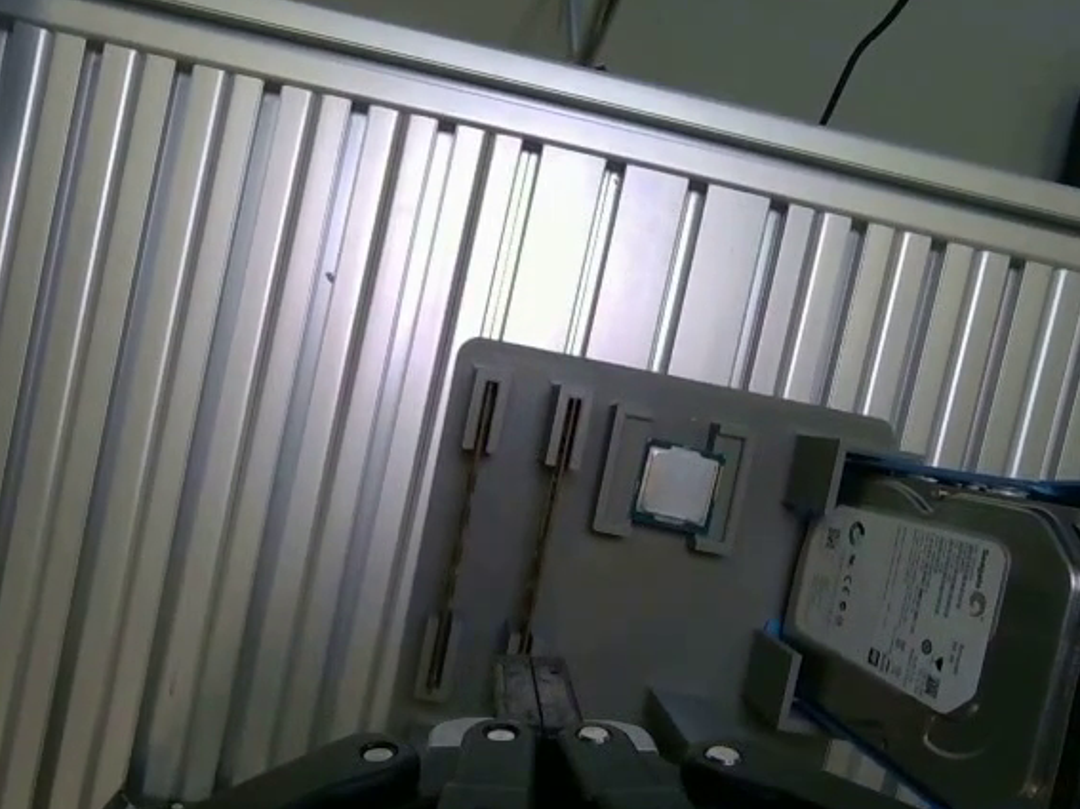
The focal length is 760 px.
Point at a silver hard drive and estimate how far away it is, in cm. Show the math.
Position in the image: (901, 606)
Edge pixels: (930, 794), (939, 484)
Apparent size = sqrt((939 - 930)**2 + (794 - 484)**2) = 310 px
Actual size ~ 10.3 cm
Depth = focal length * actual size / apparent size = 760 * 10.3 / 310 = 25.3 cm
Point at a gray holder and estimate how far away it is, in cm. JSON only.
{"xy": [665, 606], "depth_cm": 34.4}
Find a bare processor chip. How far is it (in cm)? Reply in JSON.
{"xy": [680, 482], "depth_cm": 33.0}
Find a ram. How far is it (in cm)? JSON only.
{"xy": [540, 541], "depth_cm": 33.8}
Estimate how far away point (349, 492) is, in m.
0.343
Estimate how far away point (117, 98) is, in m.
0.330
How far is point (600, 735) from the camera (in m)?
0.111
